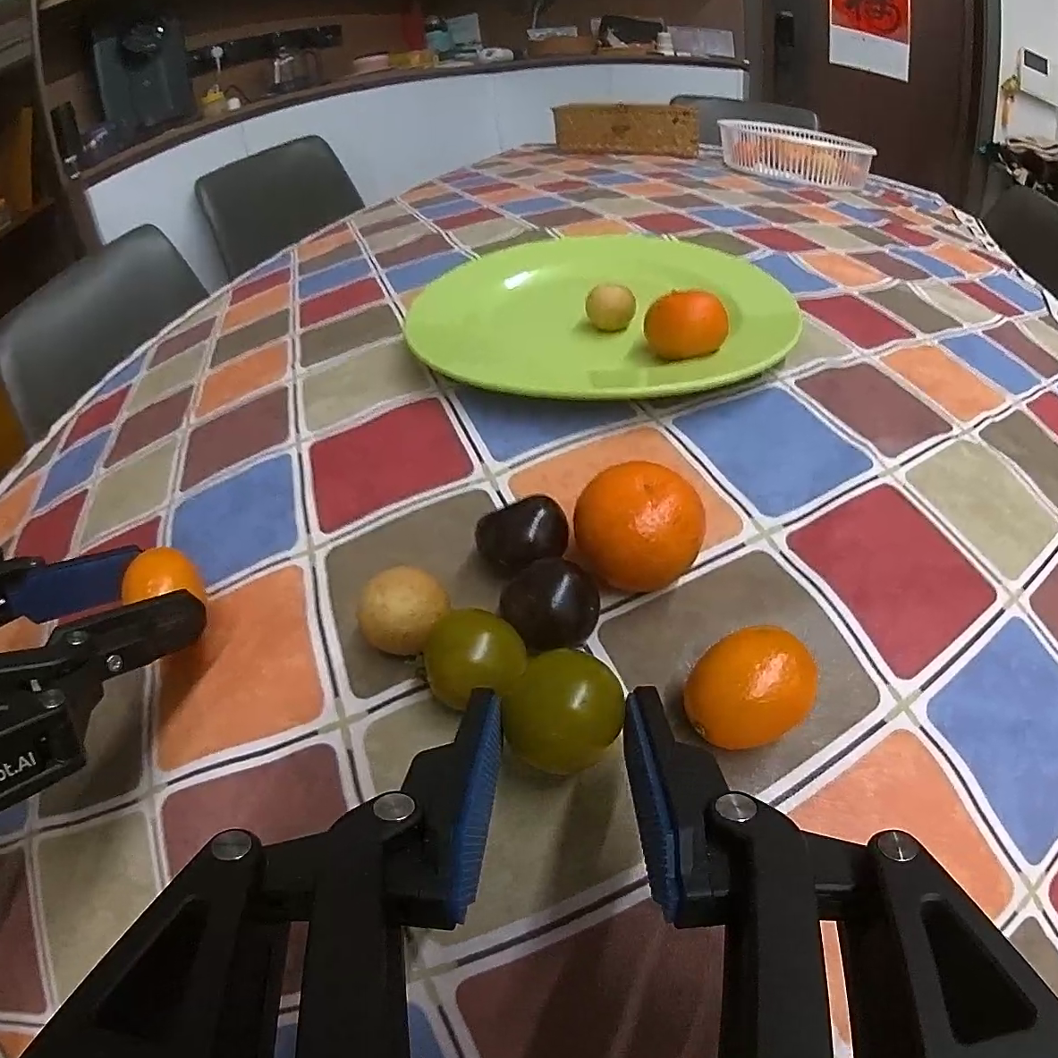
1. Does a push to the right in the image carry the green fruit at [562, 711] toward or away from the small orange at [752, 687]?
toward
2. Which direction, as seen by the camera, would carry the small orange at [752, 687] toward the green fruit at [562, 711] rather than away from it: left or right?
left
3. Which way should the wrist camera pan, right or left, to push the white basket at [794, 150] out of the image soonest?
left
